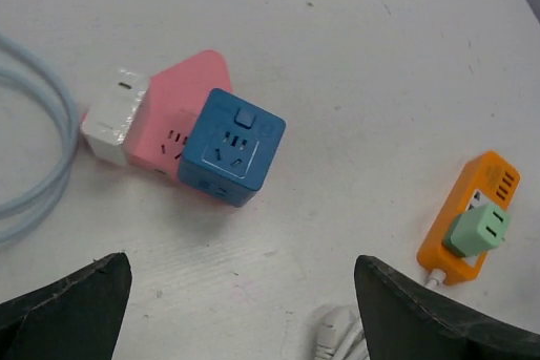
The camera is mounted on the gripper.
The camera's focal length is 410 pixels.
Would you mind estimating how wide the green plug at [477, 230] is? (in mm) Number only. 44
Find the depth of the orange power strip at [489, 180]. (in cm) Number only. 43.9
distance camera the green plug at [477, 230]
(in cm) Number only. 35.3
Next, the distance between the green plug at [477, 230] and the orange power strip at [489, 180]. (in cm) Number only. 11.6
